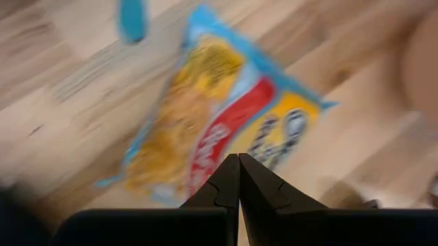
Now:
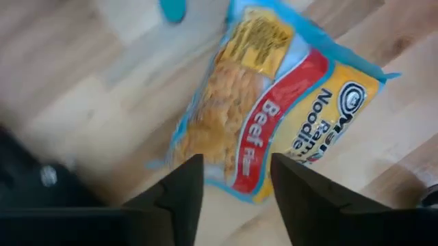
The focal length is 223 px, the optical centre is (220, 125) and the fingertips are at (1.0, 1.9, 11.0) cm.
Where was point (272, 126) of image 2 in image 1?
[221, 148]
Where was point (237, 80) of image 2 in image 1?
[190, 103]
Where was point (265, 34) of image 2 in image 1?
[217, 61]
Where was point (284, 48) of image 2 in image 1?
[235, 75]
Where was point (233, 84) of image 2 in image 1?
[185, 107]
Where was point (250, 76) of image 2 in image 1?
[202, 100]
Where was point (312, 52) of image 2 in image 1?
[261, 80]
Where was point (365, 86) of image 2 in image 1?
[309, 112]
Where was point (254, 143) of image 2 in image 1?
[204, 163]
